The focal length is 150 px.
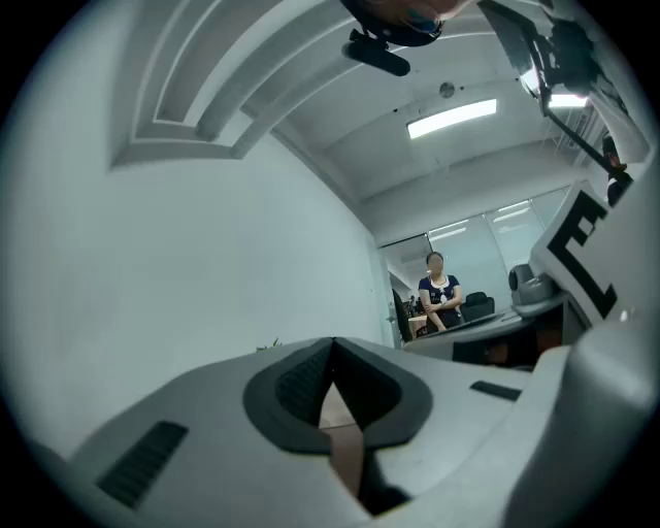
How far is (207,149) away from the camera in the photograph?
506 millimetres

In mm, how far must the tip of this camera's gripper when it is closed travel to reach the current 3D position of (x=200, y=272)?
578

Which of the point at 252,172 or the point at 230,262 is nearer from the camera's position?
the point at 230,262

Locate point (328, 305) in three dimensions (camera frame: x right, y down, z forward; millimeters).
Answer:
(-7, 289, 1048)

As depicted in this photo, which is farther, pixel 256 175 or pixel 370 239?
pixel 370 239

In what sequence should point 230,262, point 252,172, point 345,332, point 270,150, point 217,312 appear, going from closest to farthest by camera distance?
1. point 217,312
2. point 230,262
3. point 252,172
4. point 270,150
5. point 345,332

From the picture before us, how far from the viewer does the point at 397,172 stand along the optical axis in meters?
2.150

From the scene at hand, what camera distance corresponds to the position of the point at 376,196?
2821 millimetres

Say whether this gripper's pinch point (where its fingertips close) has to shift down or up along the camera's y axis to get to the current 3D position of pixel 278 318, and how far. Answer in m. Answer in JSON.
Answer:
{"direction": "down", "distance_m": 0.206}

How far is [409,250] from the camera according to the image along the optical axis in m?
2.585

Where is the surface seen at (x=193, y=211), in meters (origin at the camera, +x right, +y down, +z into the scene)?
(-0.511, -0.196, 0.457)

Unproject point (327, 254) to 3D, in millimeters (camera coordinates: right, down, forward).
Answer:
(-15, -74, 1176)

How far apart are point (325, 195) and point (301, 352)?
147.4cm

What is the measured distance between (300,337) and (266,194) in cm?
80.7

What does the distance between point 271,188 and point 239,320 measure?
72.8 centimetres

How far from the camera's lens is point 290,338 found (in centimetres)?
72.2

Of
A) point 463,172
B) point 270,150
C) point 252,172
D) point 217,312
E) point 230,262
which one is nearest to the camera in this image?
point 217,312

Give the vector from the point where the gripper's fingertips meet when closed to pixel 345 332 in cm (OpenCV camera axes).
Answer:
(12.2, 48.7, 104.7)

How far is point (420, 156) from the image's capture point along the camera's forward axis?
5.988ft

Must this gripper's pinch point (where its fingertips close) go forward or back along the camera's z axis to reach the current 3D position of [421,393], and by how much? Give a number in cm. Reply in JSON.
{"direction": "back", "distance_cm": 6.6}

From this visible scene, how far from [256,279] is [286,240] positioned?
0.297 meters

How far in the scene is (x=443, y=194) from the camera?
2.078m

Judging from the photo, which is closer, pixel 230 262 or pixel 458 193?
pixel 230 262

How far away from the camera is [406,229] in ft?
8.027

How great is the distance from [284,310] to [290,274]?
0.642 feet

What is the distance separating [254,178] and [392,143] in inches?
77.80

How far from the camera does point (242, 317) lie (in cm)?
55.6
